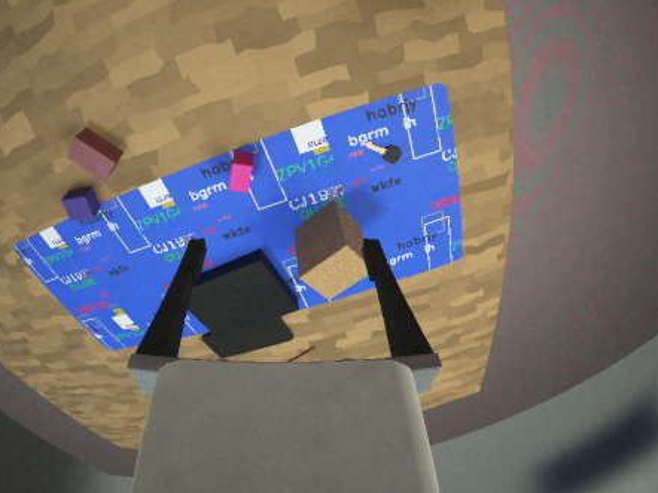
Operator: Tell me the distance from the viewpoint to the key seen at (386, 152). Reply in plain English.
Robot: That's 39.9 cm.
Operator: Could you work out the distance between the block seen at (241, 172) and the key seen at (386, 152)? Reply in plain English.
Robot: Just about 16.6 cm.
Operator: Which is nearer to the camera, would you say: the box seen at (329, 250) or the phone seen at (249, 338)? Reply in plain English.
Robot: The box.
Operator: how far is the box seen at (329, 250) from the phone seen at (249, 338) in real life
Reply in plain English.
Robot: They're about 28.2 cm apart.
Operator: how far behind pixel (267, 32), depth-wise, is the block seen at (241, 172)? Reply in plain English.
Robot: Around 5.8 cm, I think.
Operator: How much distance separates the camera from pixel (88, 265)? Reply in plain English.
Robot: Maybe 44.8 cm.
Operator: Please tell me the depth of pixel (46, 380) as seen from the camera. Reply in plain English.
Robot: 66.1 cm or so.
